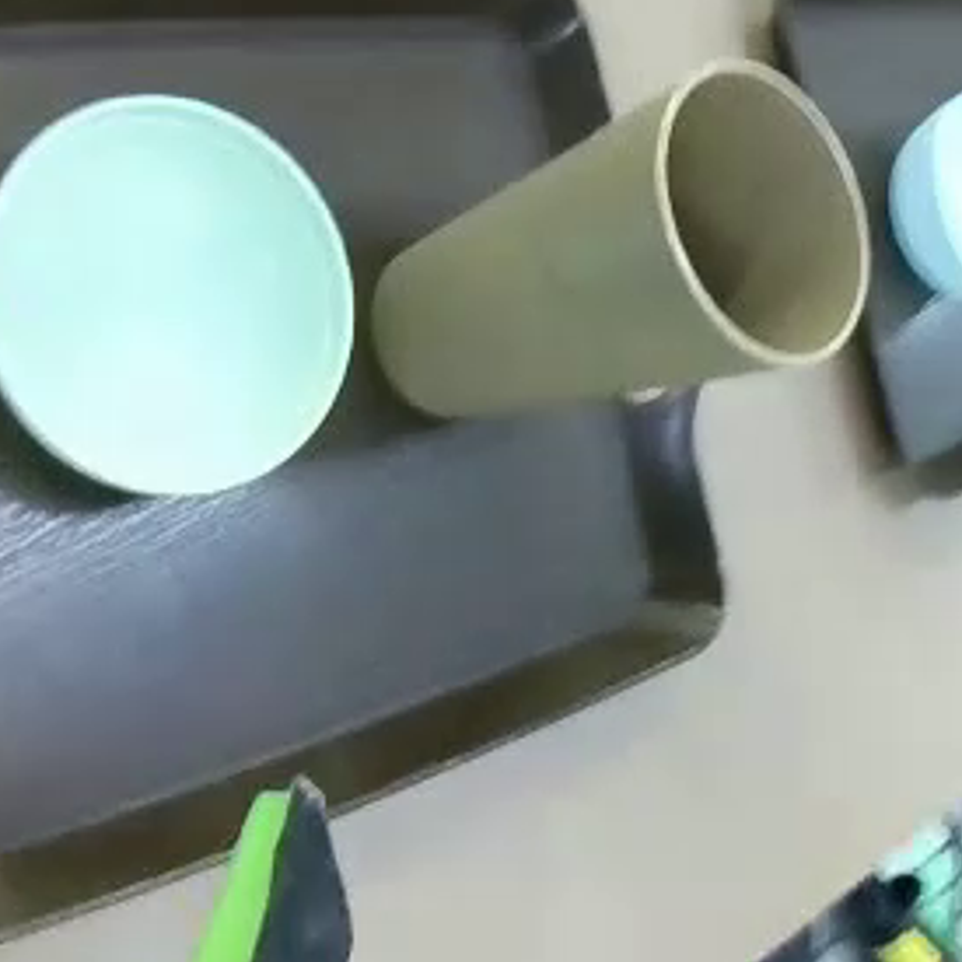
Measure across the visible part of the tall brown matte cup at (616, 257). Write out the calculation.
Real size ≈ 7.9 cm
Edge pixels: (591, 133), (644, 397)
Apparent size = sqrt((644 - 591)^2 + (397 - 133)^2) = 269 px
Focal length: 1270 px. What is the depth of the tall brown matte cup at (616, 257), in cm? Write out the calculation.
Distance from the camera = focal length * real size / apparent size = 1270 * 7.9 / 269 = 37.3 cm
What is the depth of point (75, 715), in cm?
34.9
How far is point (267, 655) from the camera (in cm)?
40.2
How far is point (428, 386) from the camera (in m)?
0.44
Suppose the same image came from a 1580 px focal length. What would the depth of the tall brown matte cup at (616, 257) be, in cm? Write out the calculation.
Distance from the camera = focal length * real size / apparent size = 1580 * 7.9 / 269 = 46.4 cm
